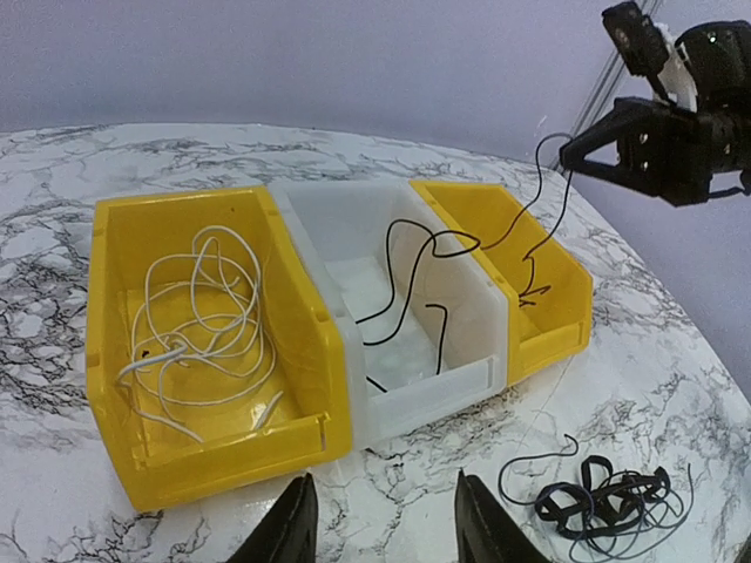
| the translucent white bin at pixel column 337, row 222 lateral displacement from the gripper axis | 0.04m left |
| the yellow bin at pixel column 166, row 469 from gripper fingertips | 0.12m |
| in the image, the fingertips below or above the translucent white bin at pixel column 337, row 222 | below |
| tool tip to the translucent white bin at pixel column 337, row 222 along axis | 0.24m |
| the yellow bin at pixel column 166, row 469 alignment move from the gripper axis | 0.10m left and 0.05m down |
